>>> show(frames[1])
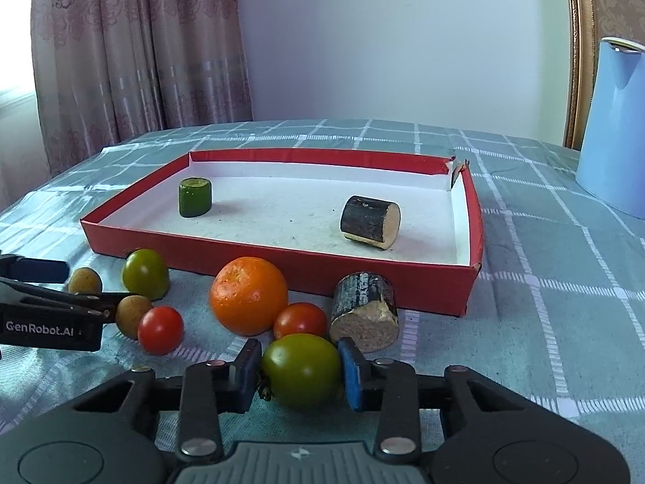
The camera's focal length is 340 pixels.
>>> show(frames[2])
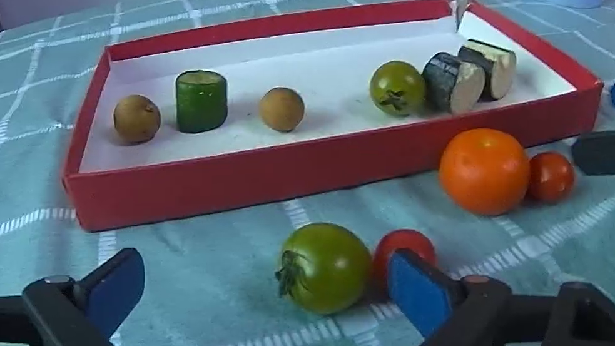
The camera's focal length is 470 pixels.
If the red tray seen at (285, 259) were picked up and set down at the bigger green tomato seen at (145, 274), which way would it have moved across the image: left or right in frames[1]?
Left.
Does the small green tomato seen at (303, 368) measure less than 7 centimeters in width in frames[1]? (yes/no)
Yes.
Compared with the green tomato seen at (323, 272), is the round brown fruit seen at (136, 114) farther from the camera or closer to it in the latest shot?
Farther.
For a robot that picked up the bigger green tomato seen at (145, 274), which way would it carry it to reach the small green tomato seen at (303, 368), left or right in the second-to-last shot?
Right.
